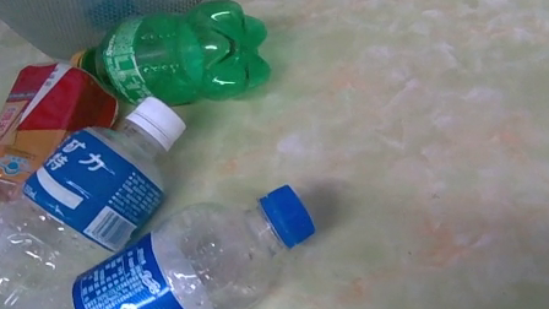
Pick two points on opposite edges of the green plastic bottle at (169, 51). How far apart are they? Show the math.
Physical size ≈ 5.9 cm
Edges: (165, 13), (176, 104)
Apparent size = √((176 - 165)² + (104 - 13)²) = 92 px
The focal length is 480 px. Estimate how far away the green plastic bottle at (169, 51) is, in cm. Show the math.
Depth = focal length · physical size / apparent size = 480 · 5.9 / 92 = 30.8 cm
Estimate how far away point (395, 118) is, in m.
0.292
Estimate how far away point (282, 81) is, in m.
0.334
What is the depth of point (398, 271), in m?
0.243
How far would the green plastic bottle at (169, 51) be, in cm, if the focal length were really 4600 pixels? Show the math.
Depth = focal length · physical size / apparent size = 4600 · 5.9 / 92 = 295.0 cm
